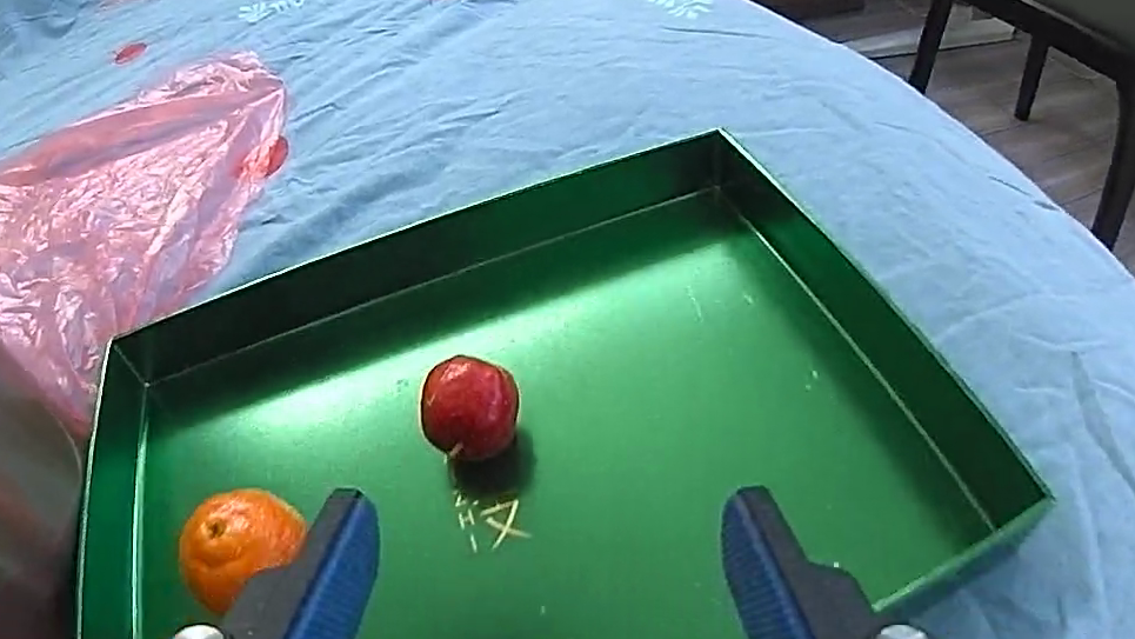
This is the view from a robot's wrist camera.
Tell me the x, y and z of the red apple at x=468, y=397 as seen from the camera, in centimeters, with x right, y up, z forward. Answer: [-2.6, -2.7, 23.5]
